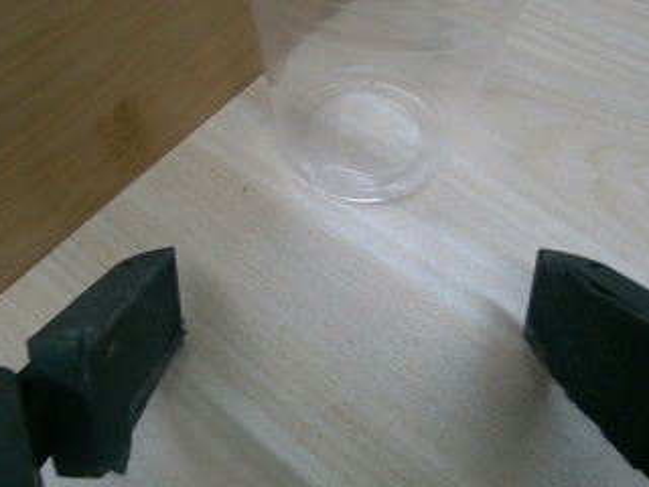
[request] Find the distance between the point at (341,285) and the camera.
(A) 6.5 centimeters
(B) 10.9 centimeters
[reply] B
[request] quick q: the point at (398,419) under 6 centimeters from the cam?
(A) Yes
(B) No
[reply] B
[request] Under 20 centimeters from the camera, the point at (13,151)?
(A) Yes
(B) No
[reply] A
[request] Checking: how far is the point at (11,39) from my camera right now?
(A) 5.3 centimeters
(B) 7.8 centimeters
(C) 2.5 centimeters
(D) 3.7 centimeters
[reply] B
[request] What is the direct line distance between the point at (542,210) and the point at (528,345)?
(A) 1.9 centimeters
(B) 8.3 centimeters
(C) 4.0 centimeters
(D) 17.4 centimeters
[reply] C
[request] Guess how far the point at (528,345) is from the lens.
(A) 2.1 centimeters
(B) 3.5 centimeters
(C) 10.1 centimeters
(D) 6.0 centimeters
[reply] C
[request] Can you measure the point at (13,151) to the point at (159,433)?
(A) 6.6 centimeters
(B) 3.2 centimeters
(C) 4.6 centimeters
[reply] A
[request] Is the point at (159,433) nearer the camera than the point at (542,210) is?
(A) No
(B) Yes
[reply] B
